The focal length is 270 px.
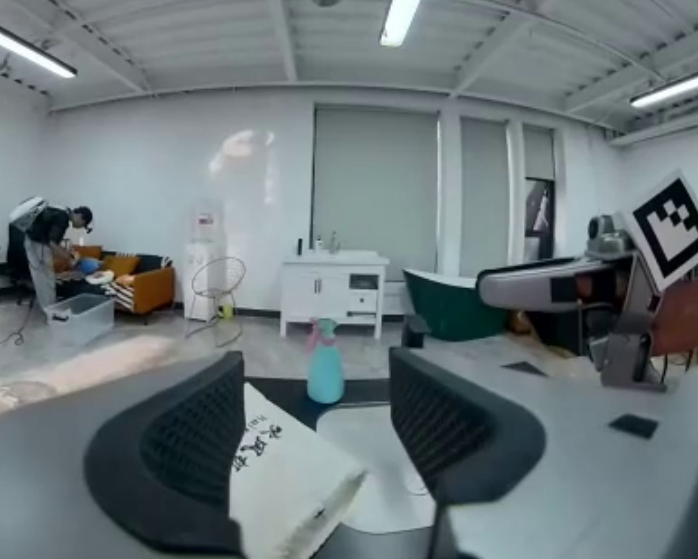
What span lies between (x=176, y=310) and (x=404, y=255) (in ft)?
9.012

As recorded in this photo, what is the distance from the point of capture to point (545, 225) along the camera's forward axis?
11.650ft

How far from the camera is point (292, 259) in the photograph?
97.66 inches

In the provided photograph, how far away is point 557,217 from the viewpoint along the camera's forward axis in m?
3.365

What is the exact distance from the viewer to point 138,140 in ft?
7.952

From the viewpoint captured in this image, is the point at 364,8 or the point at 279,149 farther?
the point at 279,149

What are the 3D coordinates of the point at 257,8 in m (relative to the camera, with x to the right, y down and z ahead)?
(-0.664, -2.093, 1.386)

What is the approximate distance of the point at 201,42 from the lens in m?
1.701

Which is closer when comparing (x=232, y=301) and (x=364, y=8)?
(x=364, y=8)

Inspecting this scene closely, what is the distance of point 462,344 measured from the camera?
2635 mm

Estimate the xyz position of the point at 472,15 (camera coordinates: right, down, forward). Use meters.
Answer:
(1.110, -2.058, 1.504)

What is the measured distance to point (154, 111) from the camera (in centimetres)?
237.5

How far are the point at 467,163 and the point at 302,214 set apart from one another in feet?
6.969

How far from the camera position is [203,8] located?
4.156 feet

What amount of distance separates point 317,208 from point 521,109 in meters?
3.021

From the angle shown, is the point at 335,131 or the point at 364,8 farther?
the point at 335,131

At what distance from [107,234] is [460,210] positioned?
437.4 cm

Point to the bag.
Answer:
(284, 478)
